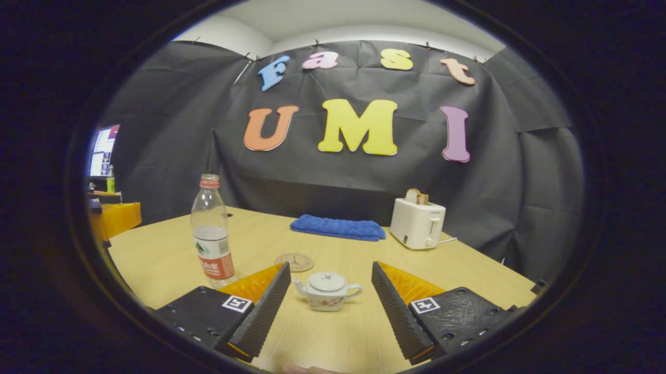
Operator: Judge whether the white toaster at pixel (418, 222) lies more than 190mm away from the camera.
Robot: Yes.
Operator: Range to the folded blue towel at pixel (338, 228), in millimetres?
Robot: 642mm.
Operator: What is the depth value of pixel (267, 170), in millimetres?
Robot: 802mm.
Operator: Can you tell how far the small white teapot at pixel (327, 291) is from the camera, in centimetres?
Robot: 19.3cm.
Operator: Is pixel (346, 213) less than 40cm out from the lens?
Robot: No.
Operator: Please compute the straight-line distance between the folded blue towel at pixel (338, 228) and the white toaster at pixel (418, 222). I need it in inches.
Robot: 12.1in.
